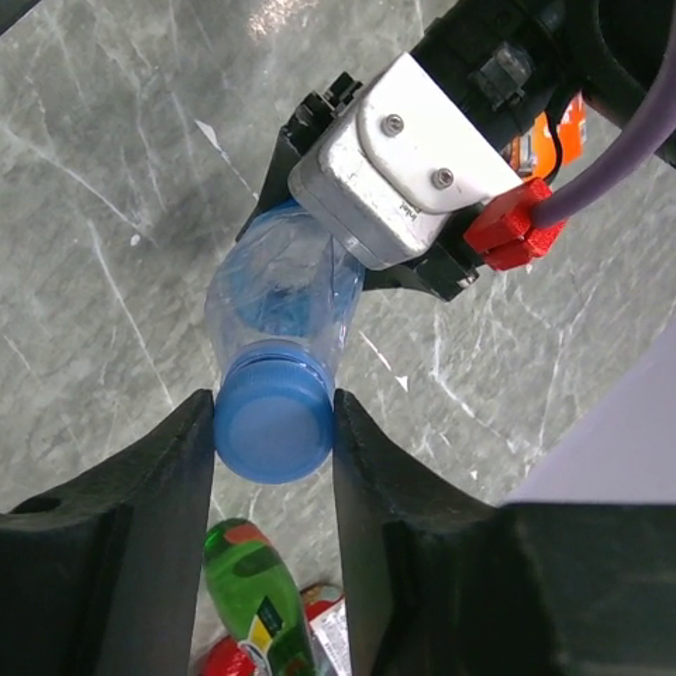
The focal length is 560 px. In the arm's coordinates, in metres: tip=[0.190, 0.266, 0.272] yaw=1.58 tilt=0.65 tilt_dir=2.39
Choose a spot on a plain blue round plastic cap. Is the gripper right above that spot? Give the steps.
Plain blue round plastic cap: pixel (273, 421)
Where the gripper would land: (272, 403)
Offset right in the picture ≈ -0.005 m
Offset up in the picture ≈ 0.002 m
Picture right, in the arm's axes = (cos(yaw), sin(yaw)) = (cos(1.58), sin(1.58)) = (-0.009, 1.000)
Picture up, in the arm's axes = (-sin(yaw), cos(yaw)) = (-1.000, -0.009)
Move = offset right × picture right + offset up × picture up = -0.005 × (-0.009, 1.000) + 0.002 × (-1.000, -0.009) = (-0.002, -0.005) m
New position = tip + move = (0.190, 0.266) + (-0.002, -0.005) = (0.188, 0.261) m
Distance to move = √((-0.002)² + (-0.005)²) = 0.005 m
Lined up (within 0.02 m)? 0.005 < 0.02, so yes
